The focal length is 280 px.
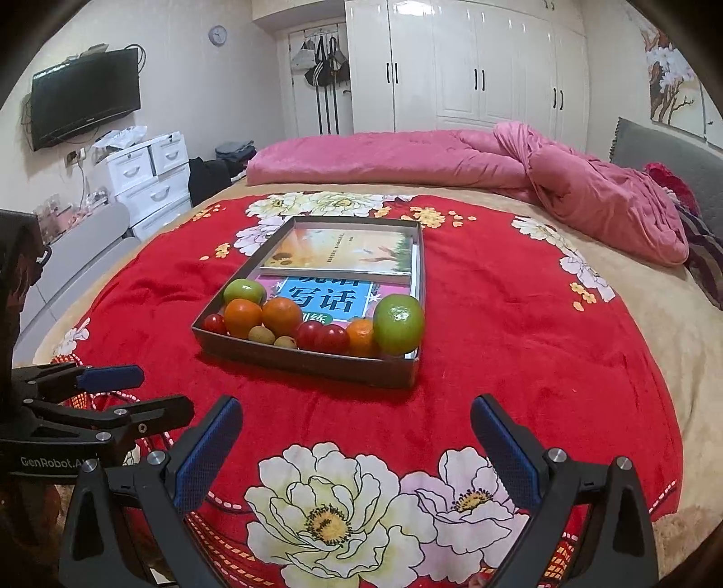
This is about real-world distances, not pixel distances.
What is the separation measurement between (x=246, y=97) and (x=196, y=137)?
0.85 m

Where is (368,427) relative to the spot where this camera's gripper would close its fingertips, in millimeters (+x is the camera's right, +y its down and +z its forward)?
(7, 49, 75)

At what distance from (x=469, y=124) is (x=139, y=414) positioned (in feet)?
9.33

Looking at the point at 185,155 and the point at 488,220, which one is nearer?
the point at 488,220

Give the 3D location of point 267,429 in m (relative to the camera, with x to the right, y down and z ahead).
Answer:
(-0.073, 0.091, 0.203)

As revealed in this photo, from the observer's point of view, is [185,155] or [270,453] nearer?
[270,453]

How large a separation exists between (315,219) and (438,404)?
0.38 metres

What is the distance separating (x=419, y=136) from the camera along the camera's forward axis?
1024 mm

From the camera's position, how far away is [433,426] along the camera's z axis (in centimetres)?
19.6

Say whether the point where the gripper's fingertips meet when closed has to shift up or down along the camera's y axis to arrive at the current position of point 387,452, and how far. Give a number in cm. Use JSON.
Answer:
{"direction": "down", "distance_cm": 6.2}

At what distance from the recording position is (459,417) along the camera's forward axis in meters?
0.20

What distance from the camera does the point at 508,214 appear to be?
49.5 cm

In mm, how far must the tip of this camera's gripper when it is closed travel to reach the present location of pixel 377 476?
87

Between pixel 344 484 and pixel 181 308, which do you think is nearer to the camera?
pixel 344 484

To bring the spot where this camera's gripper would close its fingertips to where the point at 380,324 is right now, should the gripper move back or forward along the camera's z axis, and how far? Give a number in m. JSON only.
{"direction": "forward", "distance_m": 0.083}

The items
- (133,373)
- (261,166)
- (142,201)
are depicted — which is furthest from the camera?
(142,201)

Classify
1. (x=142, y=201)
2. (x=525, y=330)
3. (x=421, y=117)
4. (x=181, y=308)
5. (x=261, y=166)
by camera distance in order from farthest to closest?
1. (x=421, y=117)
2. (x=142, y=201)
3. (x=261, y=166)
4. (x=181, y=308)
5. (x=525, y=330)

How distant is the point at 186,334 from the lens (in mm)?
283

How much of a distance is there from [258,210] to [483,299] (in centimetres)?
49.3

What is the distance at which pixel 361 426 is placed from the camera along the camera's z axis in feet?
0.67

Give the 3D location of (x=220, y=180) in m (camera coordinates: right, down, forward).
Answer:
(-0.878, -0.866, 1.450)

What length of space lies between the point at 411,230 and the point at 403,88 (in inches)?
96.11

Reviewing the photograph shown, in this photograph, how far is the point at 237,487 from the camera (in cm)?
16.3

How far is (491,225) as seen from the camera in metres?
0.45

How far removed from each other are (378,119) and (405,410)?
108.26 inches

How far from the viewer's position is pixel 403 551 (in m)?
0.13

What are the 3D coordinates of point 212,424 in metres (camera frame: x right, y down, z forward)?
(-0.052, 0.038, 0.083)
